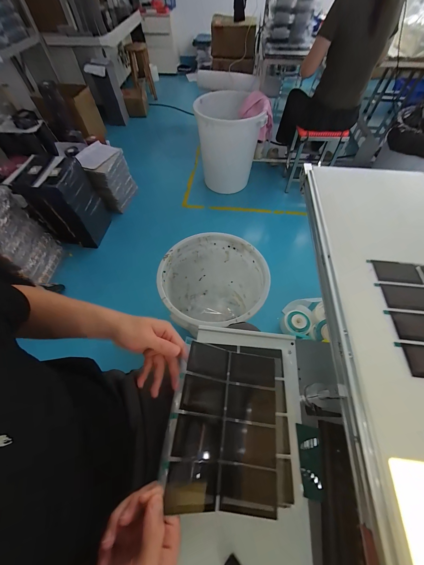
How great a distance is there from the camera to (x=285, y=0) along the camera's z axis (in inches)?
54.63

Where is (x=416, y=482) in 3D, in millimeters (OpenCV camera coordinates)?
(249, 244, 252)

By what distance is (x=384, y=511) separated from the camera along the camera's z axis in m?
0.244

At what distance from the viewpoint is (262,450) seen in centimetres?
33.5

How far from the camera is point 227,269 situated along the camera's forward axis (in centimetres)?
111.4

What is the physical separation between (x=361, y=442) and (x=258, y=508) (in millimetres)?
175

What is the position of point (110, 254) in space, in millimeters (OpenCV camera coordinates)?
(-842, -233, 1717)

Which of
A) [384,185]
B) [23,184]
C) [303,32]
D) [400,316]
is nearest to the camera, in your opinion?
[400,316]

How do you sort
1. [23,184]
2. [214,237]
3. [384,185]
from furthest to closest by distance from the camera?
1. [23,184]
2. [214,237]
3. [384,185]

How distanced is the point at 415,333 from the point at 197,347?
1.207 ft

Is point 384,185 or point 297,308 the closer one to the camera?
point 384,185

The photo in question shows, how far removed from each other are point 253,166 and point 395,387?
215.2 centimetres

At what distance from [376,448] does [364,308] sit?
21.2cm

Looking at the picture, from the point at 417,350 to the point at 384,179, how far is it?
554mm

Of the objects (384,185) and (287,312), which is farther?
(287,312)

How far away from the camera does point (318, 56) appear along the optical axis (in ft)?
3.803

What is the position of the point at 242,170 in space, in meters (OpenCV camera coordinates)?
(0.261, -0.967, 1.787)

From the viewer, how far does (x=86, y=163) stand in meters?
1.549

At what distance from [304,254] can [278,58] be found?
1.594 meters

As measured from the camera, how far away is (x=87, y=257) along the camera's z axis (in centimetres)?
158.3

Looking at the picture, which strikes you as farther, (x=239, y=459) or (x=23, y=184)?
(x=23, y=184)

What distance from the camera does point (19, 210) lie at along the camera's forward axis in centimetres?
121.6

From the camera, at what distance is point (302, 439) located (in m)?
0.387
